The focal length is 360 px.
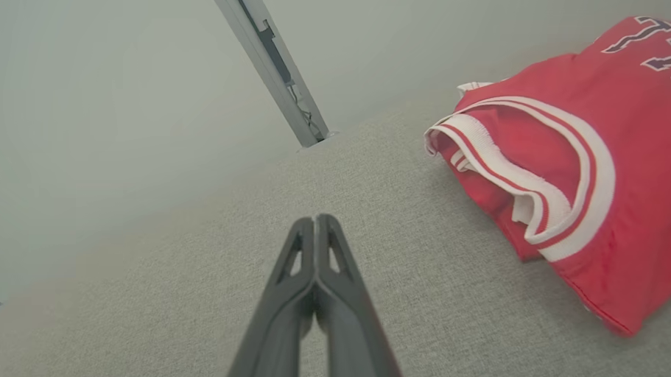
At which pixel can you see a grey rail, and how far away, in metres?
(245,18), 0.678 metres

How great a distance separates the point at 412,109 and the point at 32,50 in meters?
0.725

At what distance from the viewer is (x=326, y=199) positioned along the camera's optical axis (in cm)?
36.7

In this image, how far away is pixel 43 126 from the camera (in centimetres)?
71.7

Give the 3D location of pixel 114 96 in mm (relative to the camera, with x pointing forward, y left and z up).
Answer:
(708, 453, 190)

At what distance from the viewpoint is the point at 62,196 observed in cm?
80.0

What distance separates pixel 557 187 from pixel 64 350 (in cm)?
48.3

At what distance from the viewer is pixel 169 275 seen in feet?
1.265

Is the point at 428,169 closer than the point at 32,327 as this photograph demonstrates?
Yes

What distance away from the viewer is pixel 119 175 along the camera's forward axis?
2.607ft

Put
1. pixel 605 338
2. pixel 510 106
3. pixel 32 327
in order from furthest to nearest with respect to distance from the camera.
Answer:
pixel 32 327, pixel 510 106, pixel 605 338

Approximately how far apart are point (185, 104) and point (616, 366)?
0.766 meters

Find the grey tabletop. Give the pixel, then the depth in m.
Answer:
(449,323), 0.221 m

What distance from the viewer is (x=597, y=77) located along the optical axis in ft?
0.798

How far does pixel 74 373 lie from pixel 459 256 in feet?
1.224

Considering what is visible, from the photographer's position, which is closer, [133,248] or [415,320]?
[415,320]

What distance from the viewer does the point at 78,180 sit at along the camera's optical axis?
2.580ft

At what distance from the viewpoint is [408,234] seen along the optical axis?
28.5 centimetres

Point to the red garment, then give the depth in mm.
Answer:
(636, 143), 203 mm

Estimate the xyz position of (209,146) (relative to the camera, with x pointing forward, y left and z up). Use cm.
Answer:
(79.2, 28.3, 9.4)
